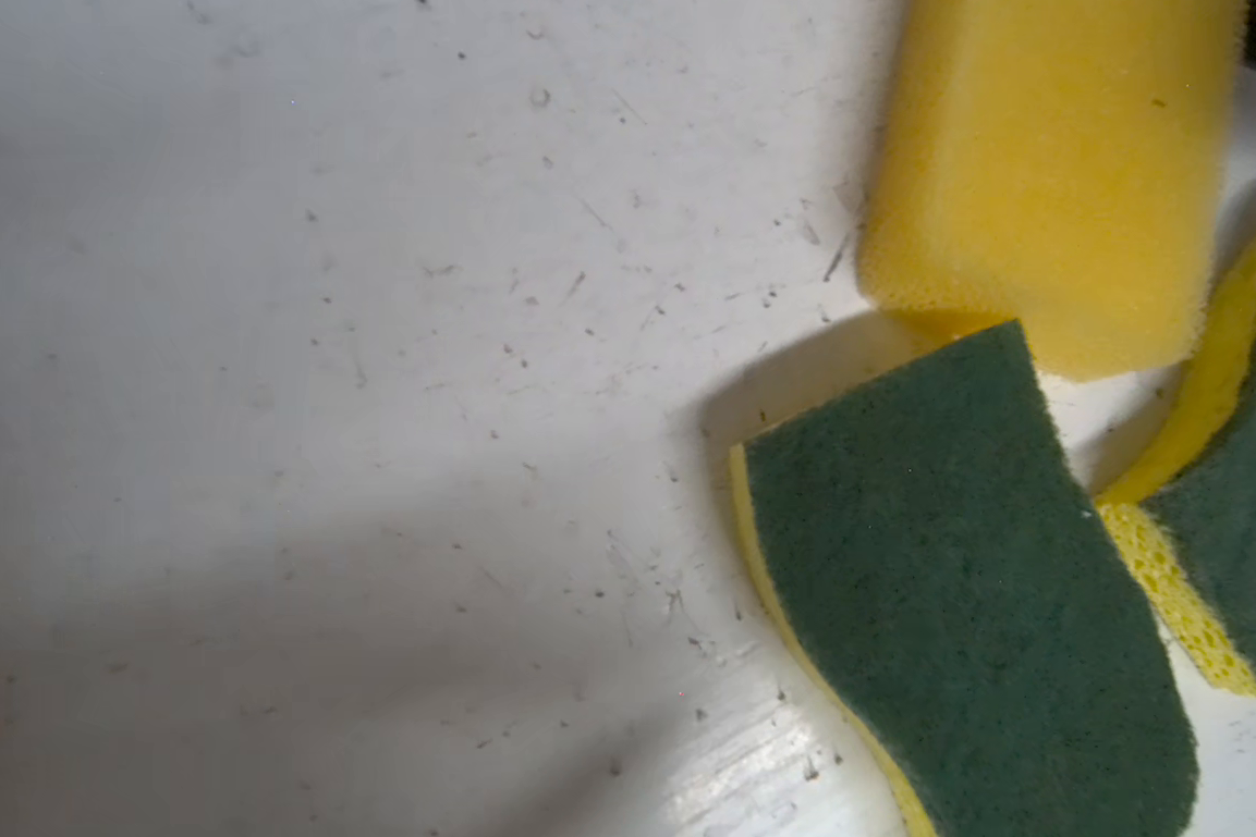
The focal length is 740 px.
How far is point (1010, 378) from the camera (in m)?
0.145
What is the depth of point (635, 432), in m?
0.143
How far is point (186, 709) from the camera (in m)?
0.120
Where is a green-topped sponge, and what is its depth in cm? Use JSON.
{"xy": [950, 593], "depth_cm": 13.9}
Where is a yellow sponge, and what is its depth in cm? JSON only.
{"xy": [1074, 35], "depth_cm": 14.7}
